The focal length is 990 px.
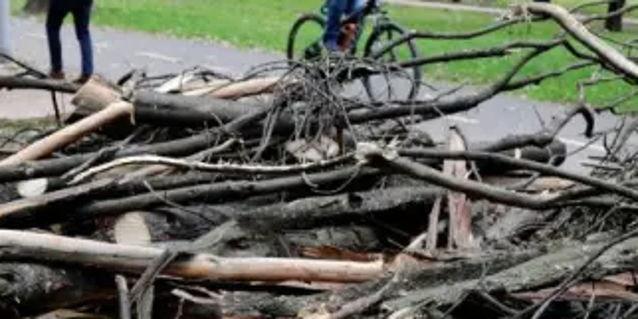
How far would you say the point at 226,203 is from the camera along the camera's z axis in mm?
3378

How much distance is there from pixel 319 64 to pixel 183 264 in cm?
134

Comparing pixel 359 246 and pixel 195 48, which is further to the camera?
pixel 195 48

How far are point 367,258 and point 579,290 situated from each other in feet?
2.39

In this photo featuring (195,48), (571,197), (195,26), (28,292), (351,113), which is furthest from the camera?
(195,26)

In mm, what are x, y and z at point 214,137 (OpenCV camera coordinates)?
(-383, -80, 3626)

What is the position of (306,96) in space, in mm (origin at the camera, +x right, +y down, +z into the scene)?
(-52, -240, 3770)

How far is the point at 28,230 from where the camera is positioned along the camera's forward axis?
2.91 m

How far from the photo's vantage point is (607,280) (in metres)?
2.90

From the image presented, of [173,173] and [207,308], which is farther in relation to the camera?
[173,173]

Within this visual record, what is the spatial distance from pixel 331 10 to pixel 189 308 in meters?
6.58

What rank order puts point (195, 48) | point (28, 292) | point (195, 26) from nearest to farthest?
1. point (28, 292)
2. point (195, 48)
3. point (195, 26)

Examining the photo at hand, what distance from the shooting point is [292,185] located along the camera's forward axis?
3295 millimetres

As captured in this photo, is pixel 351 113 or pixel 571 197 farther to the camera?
pixel 351 113

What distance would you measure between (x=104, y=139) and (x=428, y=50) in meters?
9.66

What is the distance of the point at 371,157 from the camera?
9.90ft

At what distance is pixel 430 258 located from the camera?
295 cm

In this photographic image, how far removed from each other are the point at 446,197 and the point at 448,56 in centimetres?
76

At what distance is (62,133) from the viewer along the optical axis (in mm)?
3638

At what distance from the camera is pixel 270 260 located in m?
2.93

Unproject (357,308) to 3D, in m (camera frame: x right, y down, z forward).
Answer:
(0.10, 0.39, 2.65)

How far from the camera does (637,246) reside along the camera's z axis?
2925mm

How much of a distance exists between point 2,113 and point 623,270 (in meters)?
7.08
